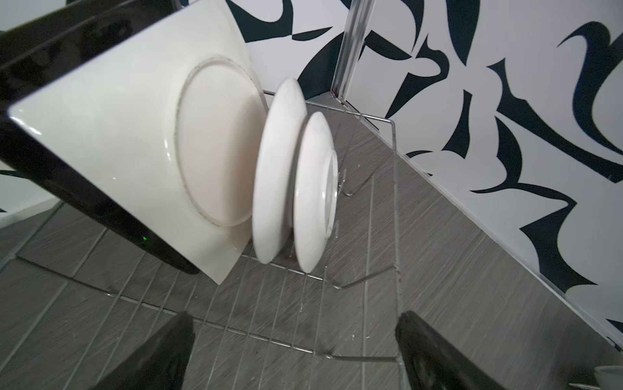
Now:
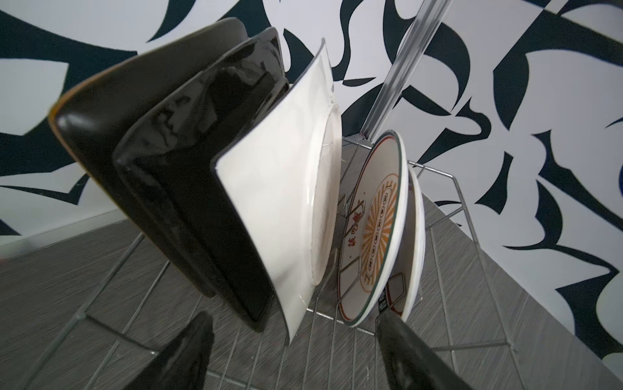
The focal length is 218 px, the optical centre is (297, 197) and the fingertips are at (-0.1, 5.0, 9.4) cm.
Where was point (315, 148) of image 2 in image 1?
[173, 98]
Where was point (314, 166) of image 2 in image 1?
[171, 115]
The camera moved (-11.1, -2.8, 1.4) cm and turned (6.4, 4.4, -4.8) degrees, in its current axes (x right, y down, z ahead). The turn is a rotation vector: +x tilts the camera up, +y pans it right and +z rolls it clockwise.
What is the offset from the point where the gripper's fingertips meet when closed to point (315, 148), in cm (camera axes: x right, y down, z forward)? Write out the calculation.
Same point in image 1: (173, 98)
Lens distortion: small
Corrected for the turn = (173, 98) rotated by (-6.4, -4.4, 4.8) degrees = (164, 112)
Disparity in x = 164 − 315 = -151 px
Pixels from centre = 164 − 297 = -133 px
Depth = (focal length × move right − pixels from centre × move ahead) ÷ disparity = (218 × (-11.1) − (-133) × 1.4) ÷ (-151) = (-2419.8 − (-186.2)) ÷ (-151) = -2233.6 ÷ (-151) = 14.8 cm
Right of the camera = (x − centre x) × depth ÷ focal length = (315 − 297) × 14.8 ÷ 218 = 1.2 cm
Down from the camera = (y − centre y) × depth ÷ focal length = (148 − 197) × 14.8 ÷ 218 = -3.3 cm
From the fingertips = (right, down, depth) − fingertips = (1.2, -3.3, 14.8) − (-0.1, 5.0, 9.4) = (1.3, -8.3, 5.4) cm
Between the fingers? no
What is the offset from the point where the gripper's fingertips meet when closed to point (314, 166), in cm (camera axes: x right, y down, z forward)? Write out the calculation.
Same point in image 1: (171, 115)
Lens distortion: small
Corrected for the turn = (171, 115) rotated by (-6.4, -4.4, 4.8) degrees = (160, 128)
Disparity in x = 160 − 314 = -154 px
Pixels from centre = 160 − 297 = -137 px
Depth = (focal length × move right − pixels from centre × move ahead) ÷ disparity = (218 × (-11.1) − (-137) × 1.4) ÷ (-154) = (-2419.8 − (-191.8)) ÷ (-154) = -2228 ÷ (-154) = 14.5 cm
Right of the camera ≈ 1.1 cm
Down from the camera ≈ -1.9 cm
From the fingertips = (right, down, depth) − fingertips = (1.1, -1.9, 14.5) − (-0.1, 5.0, 9.4) = (1.2, -6.9, 5.1) cm
Between the fingers? no
